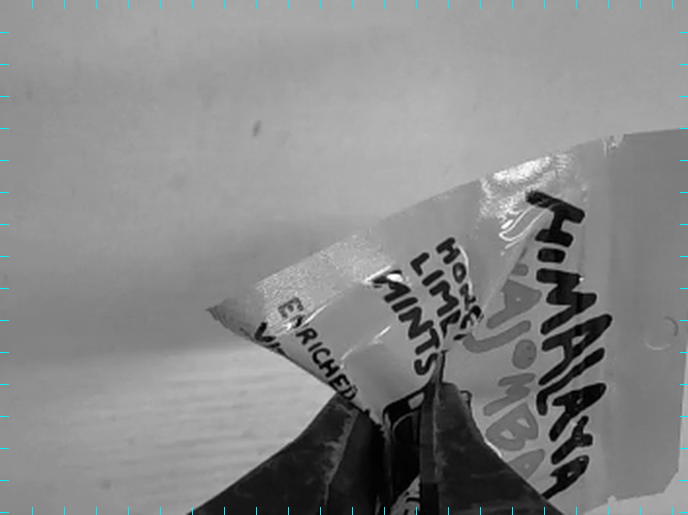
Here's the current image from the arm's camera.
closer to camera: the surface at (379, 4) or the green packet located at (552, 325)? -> The green packet located at (552, 325)
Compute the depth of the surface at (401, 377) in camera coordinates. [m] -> 0.128 metres
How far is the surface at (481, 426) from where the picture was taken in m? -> 0.143 metres
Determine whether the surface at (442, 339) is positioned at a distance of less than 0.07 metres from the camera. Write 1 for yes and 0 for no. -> 0
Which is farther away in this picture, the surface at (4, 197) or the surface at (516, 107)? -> The surface at (516, 107)
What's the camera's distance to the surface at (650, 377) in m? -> 0.159 metres
